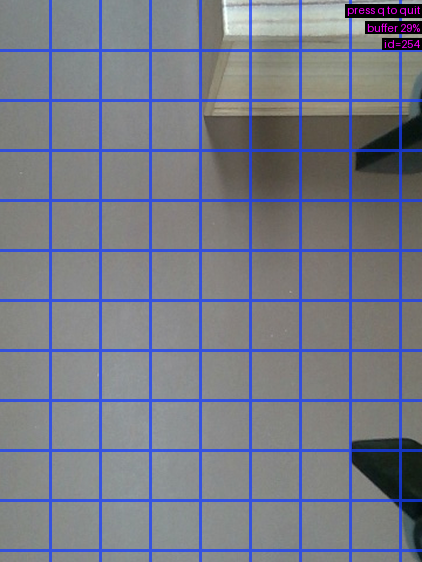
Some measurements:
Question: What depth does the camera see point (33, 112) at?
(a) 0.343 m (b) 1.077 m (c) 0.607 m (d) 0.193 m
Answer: (c)

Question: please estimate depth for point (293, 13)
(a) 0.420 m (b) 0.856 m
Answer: (a)

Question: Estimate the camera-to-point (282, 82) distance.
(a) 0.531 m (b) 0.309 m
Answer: (a)

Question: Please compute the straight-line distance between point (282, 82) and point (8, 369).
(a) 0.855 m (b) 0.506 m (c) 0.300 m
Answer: (b)

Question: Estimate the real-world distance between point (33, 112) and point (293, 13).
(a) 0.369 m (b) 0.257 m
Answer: (a)

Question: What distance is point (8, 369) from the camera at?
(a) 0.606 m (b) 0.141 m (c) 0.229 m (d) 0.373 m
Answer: (a)

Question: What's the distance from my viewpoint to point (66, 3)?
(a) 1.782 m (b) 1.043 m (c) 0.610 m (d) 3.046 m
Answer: (c)

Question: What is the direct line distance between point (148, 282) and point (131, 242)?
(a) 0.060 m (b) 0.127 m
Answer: (a)

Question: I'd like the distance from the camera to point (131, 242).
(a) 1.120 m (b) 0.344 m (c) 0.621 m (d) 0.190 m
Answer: (c)

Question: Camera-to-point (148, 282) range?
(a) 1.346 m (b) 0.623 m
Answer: (b)

